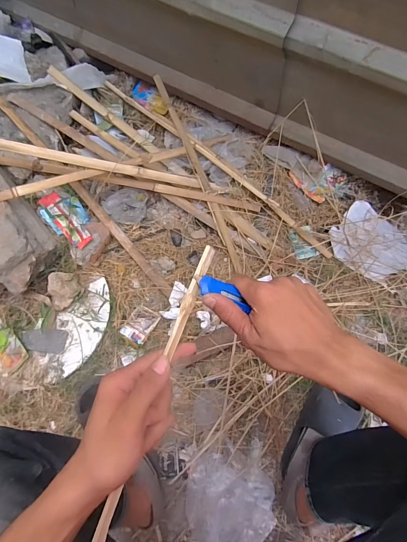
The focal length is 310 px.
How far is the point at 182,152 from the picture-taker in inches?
36.87

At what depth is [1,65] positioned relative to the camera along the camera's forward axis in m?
1.037

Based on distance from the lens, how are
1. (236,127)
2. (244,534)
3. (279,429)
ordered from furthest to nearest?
(236,127)
(279,429)
(244,534)

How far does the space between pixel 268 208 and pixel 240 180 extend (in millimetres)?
114

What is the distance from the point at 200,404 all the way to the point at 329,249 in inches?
21.18

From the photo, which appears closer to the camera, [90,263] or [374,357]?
[374,357]

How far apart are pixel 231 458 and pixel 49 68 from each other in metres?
1.270

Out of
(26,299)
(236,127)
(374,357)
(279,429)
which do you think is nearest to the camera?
(374,357)

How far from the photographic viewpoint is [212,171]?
0.927 meters

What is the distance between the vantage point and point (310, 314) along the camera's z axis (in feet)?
1.006

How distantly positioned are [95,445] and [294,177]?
89.2 centimetres

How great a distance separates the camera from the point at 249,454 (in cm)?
72.1

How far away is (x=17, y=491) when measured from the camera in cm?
32.6

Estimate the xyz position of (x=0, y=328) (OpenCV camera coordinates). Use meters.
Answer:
(-0.522, 0.150, 0.821)

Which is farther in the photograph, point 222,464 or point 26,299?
point 26,299

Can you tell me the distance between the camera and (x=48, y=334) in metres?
0.813

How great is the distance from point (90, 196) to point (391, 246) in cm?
85.4

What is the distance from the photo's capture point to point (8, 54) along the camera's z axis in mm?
1041

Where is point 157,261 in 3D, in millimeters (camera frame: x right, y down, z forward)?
(-126, -26, 883)

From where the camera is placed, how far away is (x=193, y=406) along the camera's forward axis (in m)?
0.759

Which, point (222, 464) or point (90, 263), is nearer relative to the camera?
point (222, 464)

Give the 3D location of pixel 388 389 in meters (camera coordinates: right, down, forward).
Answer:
(0.161, 0.103, 0.266)

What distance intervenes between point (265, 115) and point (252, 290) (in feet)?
2.555
